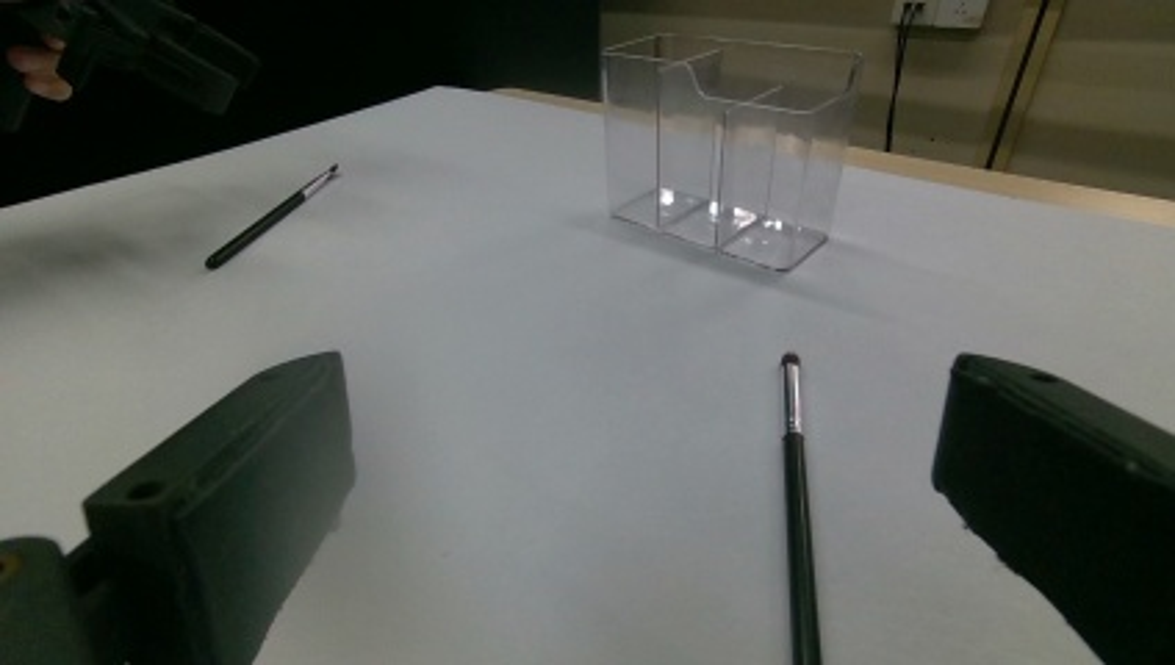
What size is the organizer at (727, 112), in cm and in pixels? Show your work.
Actual span ≈ 13.0 cm
Edge pixels: (607, 137), (841, 163)
Span in pixels = √((841 - 607)² + (163 - 137)²) = 235 px
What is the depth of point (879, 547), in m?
0.185
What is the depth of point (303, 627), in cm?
17.7
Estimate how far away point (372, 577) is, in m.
0.189
